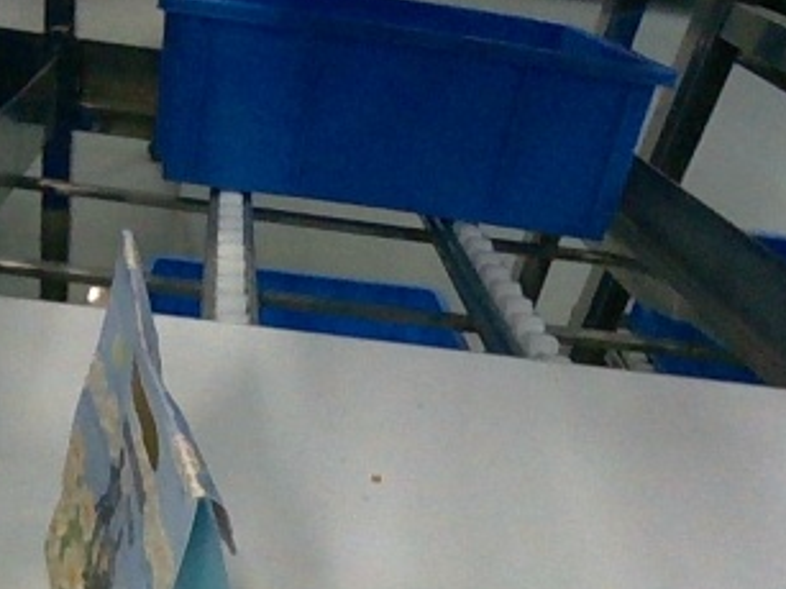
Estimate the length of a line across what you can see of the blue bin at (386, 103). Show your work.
True size ≈ 44.2 cm
Edges: (161, 71), (635, 139)
Size in pixels = √((635 − 161)² + (139 − 71)²) = 479 px
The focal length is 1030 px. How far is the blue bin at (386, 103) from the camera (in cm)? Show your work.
Distance from the camera = focal length × true size / size in pixels = 1030 × 44.2 / 479 = 95.0 cm
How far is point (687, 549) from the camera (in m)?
0.481
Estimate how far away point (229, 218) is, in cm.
90.7
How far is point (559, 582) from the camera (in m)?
0.452
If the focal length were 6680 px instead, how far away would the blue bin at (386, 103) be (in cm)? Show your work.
Distance from the camera = focal length × true size / size in pixels = 6680 × 44.2 / 479 = 616.4 cm
